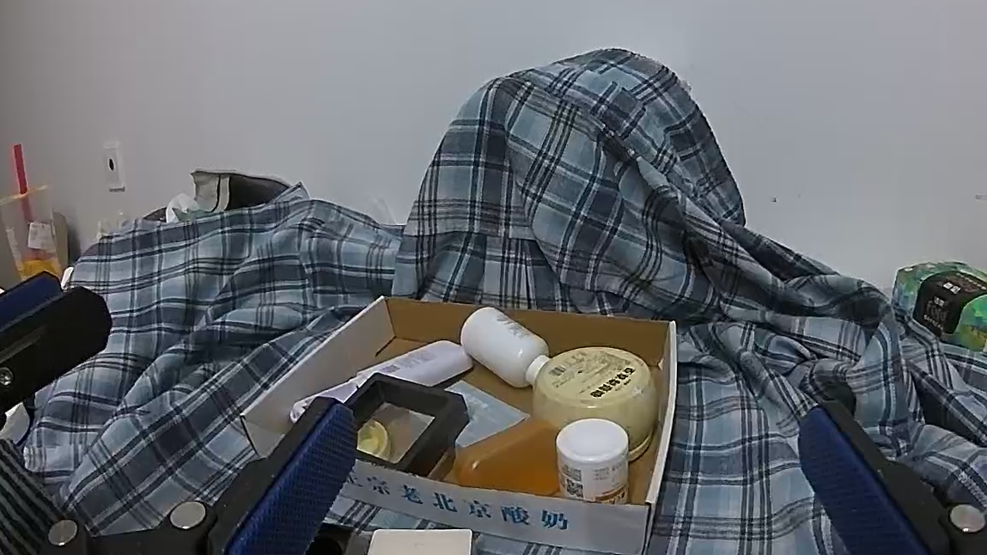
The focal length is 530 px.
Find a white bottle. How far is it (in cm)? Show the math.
Pixel: (504, 347)
Opposite edges: (488, 368), (517, 323)
Apparent size = √((517 - 488)² + (368 - 323)²) = 54 px
True size ≈ 3.9 cm
Distance = focal length · true size / apparent size = 530 · 3.9 / 54 = 38.3 cm
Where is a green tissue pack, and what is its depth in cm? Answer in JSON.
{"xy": [962, 307], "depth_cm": 35.3}
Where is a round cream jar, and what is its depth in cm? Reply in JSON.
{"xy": [599, 391], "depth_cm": 28.3}
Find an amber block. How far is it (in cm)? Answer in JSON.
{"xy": [511, 463], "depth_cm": 25.0}
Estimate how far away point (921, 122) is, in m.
0.449
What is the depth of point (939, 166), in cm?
45.6
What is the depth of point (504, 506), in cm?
22.5
